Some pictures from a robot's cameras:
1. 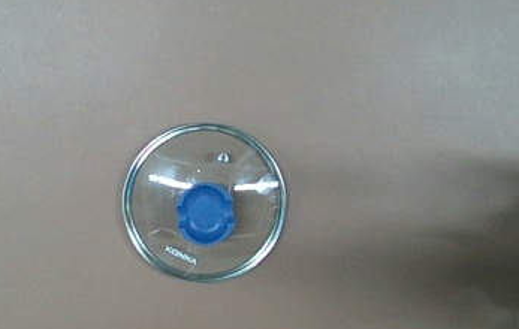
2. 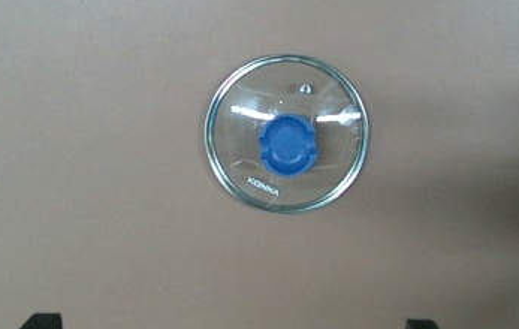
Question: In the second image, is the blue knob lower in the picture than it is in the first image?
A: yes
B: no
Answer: B

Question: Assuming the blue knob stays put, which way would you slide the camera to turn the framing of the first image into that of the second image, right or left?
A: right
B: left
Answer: B

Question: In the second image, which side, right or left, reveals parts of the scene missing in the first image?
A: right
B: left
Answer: B

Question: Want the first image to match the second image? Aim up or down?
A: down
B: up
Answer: A

